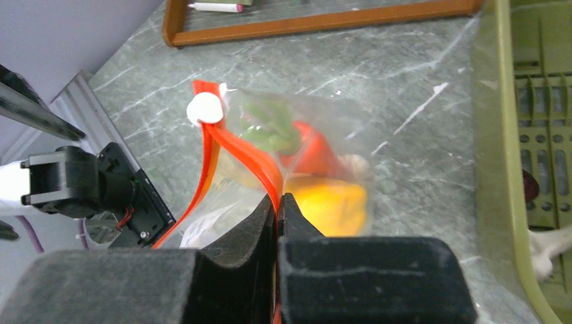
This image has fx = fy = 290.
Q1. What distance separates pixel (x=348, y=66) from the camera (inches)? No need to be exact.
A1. ~17 in

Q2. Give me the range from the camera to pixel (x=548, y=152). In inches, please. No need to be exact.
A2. ~13 in

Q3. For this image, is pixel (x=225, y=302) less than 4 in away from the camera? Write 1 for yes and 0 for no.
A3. 1

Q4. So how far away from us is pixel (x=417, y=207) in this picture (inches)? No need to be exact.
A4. ~15 in

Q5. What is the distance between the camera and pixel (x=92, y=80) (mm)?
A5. ~588 mm

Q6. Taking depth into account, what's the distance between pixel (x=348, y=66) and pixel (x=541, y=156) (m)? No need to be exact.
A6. ~0.26 m

